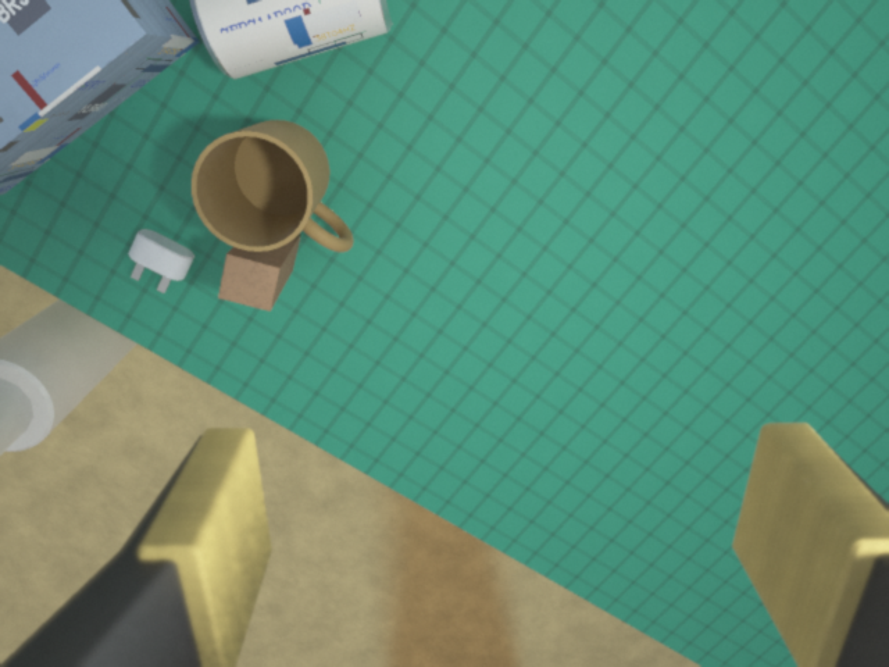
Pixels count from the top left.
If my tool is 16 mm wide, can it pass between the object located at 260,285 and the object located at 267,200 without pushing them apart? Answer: no
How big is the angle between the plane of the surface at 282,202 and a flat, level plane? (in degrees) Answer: 0 deg
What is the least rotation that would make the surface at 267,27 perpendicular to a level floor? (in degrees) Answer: 70 deg
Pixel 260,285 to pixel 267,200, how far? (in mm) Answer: 108 mm
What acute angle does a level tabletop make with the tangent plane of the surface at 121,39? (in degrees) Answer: 1 deg
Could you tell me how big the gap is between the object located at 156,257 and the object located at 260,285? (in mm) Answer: 42 mm
